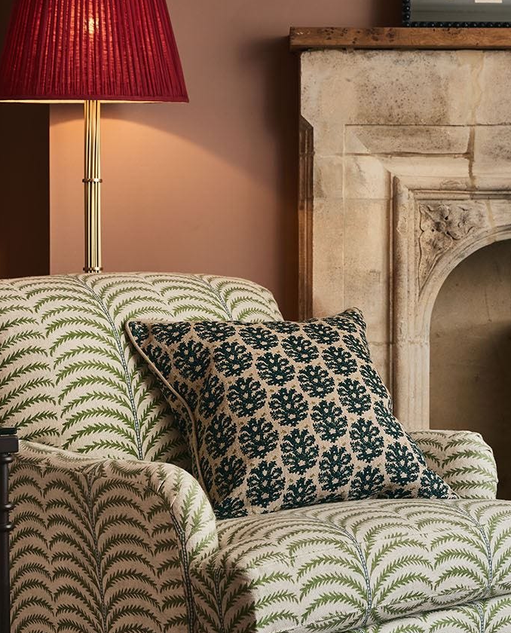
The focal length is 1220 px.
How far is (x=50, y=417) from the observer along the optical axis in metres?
2.30

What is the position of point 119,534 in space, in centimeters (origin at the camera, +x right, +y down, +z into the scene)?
(-22, 36, 202)

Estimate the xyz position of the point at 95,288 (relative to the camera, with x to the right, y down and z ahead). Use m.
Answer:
(-0.33, -0.06, 2.55)

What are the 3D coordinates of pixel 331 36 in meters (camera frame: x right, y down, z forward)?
(0.21, -0.76, 3.29)

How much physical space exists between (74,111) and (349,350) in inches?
53.0

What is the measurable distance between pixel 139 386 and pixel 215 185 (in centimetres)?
111

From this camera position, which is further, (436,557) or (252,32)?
(252,32)

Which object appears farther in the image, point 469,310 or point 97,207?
point 469,310

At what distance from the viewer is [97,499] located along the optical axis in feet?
6.71

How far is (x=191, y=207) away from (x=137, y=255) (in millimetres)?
203

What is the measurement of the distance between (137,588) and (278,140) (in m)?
1.73

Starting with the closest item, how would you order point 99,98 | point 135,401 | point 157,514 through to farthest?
point 157,514
point 135,401
point 99,98

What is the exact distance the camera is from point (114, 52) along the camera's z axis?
9.47 feet

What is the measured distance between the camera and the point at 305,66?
3.33m

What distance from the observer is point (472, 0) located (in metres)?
3.38

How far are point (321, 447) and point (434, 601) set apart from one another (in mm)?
346

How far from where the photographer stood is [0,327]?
2.33 meters

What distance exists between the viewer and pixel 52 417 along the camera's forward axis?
7.54 feet

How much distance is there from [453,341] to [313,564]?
6.81 feet

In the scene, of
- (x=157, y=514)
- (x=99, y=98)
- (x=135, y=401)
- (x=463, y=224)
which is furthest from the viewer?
(x=463, y=224)

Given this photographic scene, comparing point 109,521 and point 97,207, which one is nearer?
point 109,521

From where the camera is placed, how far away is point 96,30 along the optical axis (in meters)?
2.88

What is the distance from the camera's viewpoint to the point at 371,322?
3.40 meters
